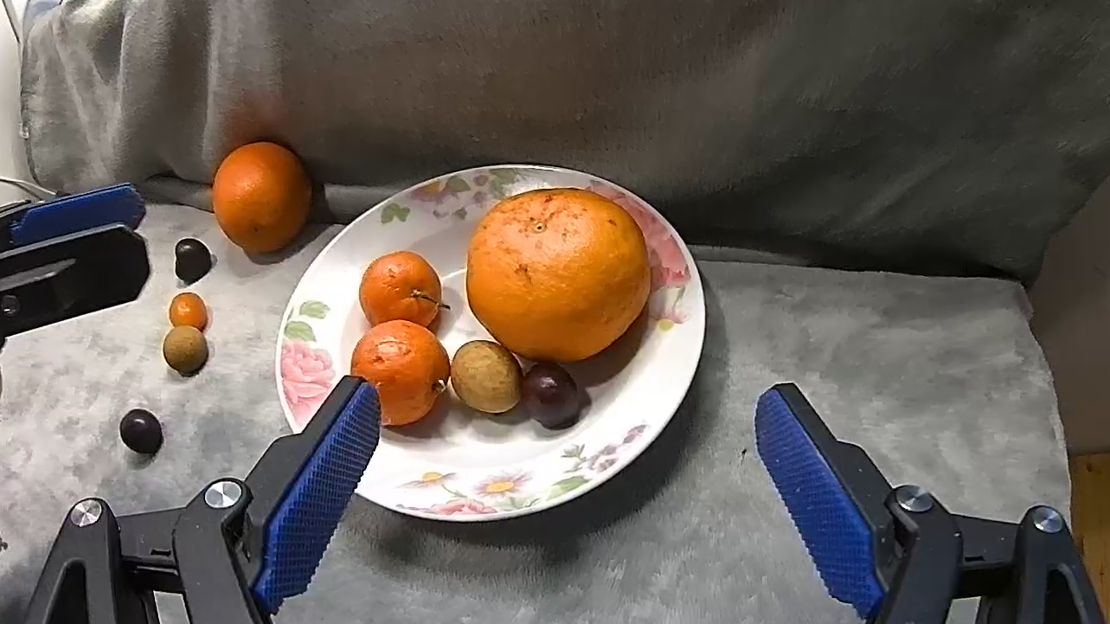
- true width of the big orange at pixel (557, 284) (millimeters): 68
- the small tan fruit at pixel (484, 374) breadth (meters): 0.026
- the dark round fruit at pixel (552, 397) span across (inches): 1.0
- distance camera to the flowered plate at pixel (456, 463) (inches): 7.0
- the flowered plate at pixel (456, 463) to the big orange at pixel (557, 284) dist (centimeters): 7.5
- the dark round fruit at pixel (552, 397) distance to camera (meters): 0.184
